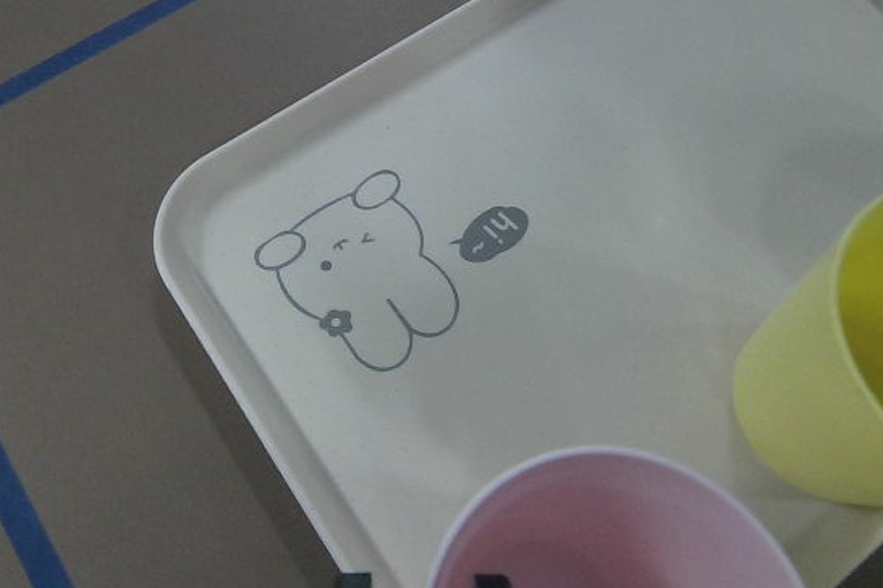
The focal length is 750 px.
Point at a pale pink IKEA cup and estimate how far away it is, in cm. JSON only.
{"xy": [583, 522], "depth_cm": 20.0}
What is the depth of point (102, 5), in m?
0.315
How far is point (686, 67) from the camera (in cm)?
29.5
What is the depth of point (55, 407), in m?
0.244
